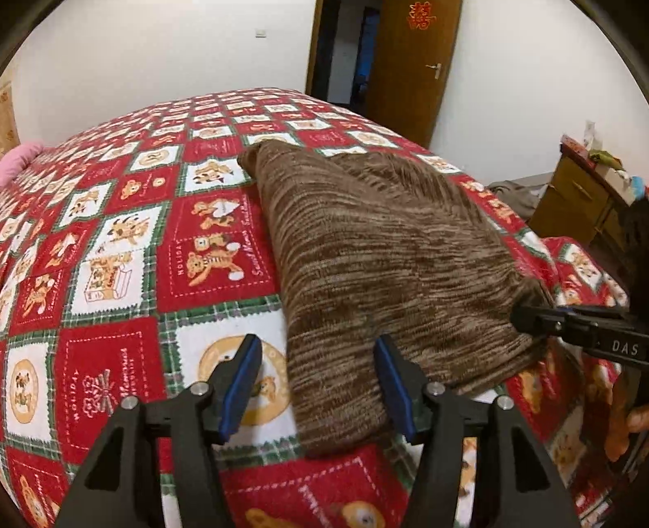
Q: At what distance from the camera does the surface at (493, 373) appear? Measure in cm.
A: 12.1 cm
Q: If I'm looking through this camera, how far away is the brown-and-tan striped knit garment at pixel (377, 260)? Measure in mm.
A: 125 mm
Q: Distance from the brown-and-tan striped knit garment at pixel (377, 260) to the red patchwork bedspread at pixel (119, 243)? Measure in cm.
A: 21.9 cm
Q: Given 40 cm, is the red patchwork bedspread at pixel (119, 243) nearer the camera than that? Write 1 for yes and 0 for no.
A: 1
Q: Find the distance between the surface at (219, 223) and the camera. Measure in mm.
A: 207 mm
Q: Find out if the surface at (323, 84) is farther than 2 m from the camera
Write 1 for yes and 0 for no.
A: 1
